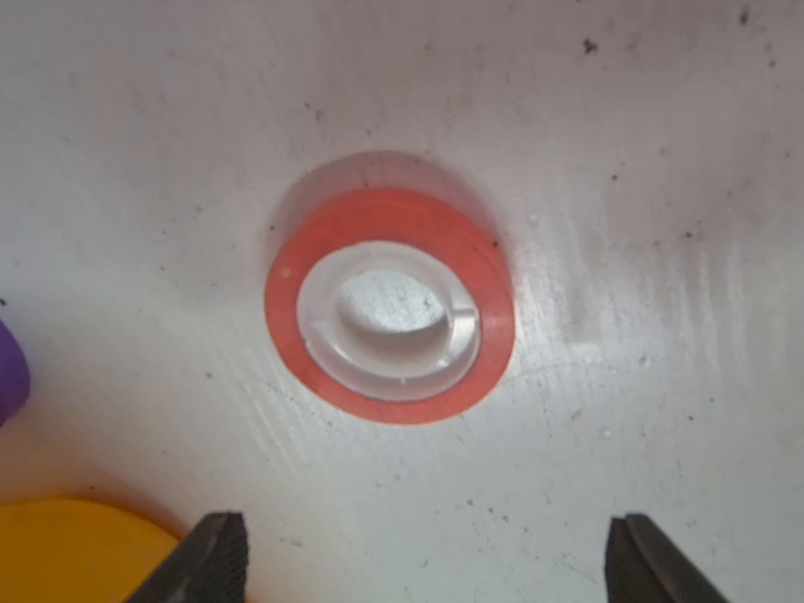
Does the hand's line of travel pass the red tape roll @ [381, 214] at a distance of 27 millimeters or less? No
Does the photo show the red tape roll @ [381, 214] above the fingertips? Yes
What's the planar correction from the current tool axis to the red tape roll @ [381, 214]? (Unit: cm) 1 centimeter to the left and 5 centimeters up
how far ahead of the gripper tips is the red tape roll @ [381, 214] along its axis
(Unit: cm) 3 centimeters
